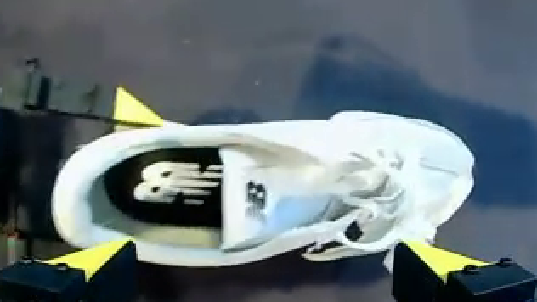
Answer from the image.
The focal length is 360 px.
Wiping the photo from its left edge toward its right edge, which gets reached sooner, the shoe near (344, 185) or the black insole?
the black insole
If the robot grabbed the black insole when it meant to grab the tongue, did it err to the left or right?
left
